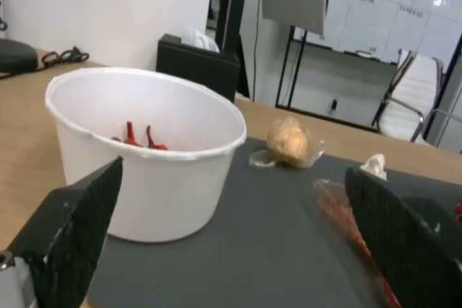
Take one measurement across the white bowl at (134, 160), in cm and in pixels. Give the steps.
Actual span ≈ 22.0 cm
Endpoints: (117, 236), (155, 73)
Apparent span = √((155 - 117)² + (236 - 73)²) = 167 px
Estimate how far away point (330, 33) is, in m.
2.81
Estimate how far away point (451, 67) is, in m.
3.01
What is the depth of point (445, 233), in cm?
8.0
